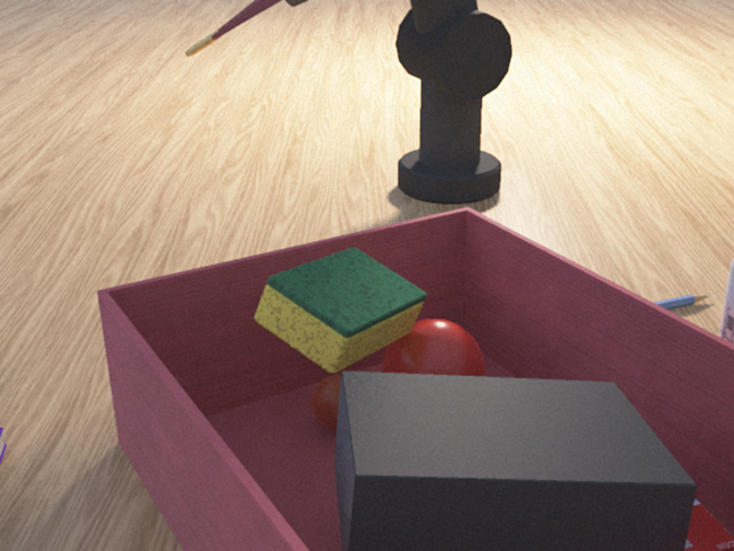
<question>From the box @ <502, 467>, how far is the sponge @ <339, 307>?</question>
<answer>182 millimetres</answer>
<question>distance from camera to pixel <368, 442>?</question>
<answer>458 millimetres</answer>
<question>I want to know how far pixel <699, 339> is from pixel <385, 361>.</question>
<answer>219 millimetres</answer>
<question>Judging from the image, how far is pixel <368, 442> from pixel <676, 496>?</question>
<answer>148 millimetres</answer>
